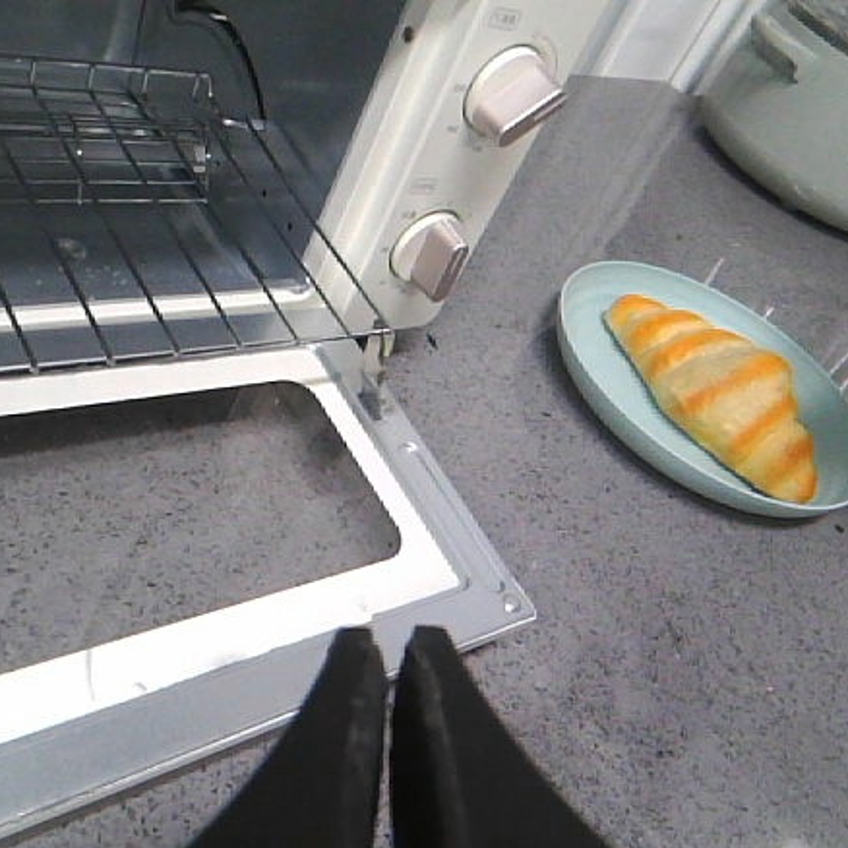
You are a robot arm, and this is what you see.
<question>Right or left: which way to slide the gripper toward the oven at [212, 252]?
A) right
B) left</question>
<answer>B)</answer>
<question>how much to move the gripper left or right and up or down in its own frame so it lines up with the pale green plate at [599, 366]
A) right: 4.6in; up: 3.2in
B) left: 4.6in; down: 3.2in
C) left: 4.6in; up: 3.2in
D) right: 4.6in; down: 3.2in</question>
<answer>D)</answer>
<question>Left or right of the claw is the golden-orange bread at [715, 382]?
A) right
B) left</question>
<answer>A)</answer>
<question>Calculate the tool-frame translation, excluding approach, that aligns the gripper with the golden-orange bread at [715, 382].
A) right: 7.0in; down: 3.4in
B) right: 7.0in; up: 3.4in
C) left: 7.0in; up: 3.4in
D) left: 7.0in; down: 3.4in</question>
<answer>A)</answer>
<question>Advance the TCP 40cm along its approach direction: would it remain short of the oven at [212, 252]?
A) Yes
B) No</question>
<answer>B)</answer>
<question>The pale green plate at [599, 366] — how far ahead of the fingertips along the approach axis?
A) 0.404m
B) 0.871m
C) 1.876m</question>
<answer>A)</answer>
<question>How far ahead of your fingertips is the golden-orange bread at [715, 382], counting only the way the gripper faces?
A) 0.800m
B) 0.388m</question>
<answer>B)</answer>
